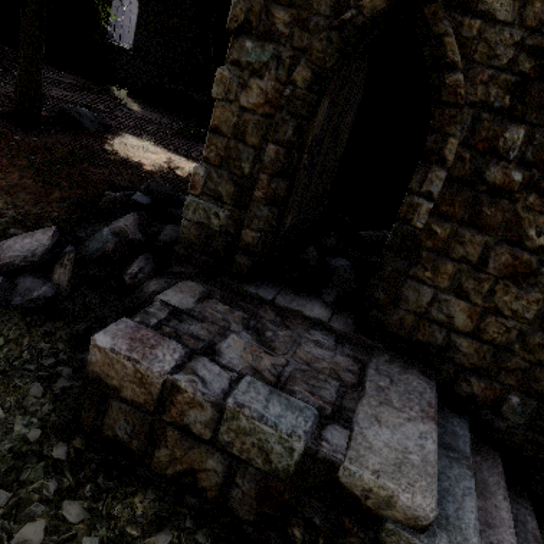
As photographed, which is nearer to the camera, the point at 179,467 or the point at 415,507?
the point at 415,507

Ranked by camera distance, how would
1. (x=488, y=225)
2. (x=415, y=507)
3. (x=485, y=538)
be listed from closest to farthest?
1. (x=415, y=507)
2. (x=485, y=538)
3. (x=488, y=225)

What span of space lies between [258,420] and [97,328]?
9.56 feet

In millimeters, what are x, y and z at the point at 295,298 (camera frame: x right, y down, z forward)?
(340, 361, 6517)

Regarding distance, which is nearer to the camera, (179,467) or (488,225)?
(179,467)

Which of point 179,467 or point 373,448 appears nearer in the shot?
point 373,448

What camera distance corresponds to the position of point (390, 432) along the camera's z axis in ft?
14.9

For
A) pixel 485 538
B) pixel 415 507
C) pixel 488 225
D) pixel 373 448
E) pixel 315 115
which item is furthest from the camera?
pixel 315 115

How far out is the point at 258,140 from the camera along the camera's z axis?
5.79m

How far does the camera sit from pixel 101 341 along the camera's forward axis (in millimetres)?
4499

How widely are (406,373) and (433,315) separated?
792mm

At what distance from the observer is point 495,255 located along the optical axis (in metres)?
5.30

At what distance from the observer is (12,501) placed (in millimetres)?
4310

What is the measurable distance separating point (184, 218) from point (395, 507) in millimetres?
4313

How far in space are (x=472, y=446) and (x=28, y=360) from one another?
18.0 feet

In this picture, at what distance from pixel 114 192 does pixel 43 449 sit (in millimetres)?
5219

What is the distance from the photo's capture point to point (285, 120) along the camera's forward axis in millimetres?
5589

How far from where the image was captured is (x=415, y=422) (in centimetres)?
479

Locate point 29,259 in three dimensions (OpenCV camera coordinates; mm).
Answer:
(-3334, -183, 6361)

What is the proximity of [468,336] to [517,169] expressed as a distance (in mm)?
2051

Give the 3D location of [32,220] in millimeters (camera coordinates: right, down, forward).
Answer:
(-3873, -844, 7453)

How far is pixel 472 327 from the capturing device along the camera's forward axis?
5.63m

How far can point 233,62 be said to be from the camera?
5.61 metres
